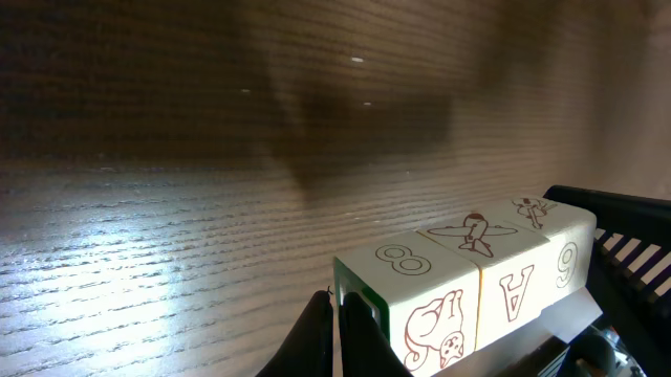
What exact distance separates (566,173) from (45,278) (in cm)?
33.7

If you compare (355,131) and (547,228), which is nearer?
(547,228)

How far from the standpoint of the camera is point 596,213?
0.124 meters

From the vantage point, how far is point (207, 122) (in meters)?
0.102

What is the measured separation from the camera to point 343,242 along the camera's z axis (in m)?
0.156

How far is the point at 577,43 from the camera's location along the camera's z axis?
21.5 centimetres

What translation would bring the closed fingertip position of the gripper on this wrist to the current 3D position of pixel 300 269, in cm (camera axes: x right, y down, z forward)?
(-1.5, 0.1, 5.1)

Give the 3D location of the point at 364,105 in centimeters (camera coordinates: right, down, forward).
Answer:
(1.0, -3.3, 13.4)

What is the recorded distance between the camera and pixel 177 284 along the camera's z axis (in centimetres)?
11.5

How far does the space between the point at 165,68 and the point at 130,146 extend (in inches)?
0.91

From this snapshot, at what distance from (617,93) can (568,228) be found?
0.255 meters

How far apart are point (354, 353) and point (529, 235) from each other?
0.249ft

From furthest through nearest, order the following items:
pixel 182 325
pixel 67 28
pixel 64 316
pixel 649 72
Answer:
pixel 649 72, pixel 182 325, pixel 64 316, pixel 67 28

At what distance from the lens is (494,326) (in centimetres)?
10.1

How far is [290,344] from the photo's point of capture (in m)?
0.064

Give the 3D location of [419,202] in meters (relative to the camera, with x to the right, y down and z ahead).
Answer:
(0.043, 0.007, 0.179)

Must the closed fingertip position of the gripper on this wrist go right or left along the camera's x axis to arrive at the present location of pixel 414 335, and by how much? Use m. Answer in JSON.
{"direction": "right", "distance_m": 0.020}

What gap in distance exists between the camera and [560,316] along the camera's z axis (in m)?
0.468

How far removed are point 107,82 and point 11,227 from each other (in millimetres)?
43

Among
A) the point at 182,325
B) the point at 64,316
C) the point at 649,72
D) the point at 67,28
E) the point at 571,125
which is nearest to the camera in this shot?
the point at 67,28

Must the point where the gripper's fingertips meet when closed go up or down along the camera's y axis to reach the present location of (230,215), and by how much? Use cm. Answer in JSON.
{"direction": "up", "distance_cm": 2.5}

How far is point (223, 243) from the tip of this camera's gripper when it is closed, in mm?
49

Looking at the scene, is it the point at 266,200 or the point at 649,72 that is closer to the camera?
the point at 266,200

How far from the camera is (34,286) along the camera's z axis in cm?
9.1

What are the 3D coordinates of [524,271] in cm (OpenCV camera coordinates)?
(5.7, 2.5, 10.3)

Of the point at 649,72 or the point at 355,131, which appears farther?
the point at 649,72

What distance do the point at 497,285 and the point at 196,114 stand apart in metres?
0.100
